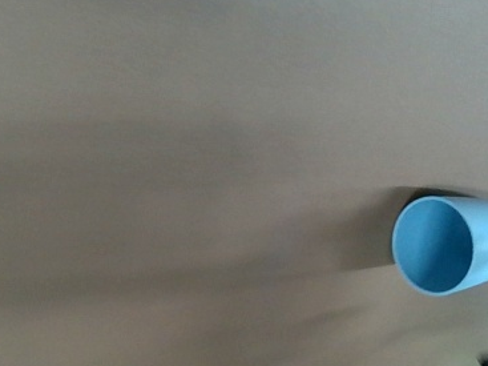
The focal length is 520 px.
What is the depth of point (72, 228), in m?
0.325
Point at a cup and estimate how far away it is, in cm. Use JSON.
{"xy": [454, 244], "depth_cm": 45.4}
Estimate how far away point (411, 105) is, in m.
0.383
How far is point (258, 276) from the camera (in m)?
0.413
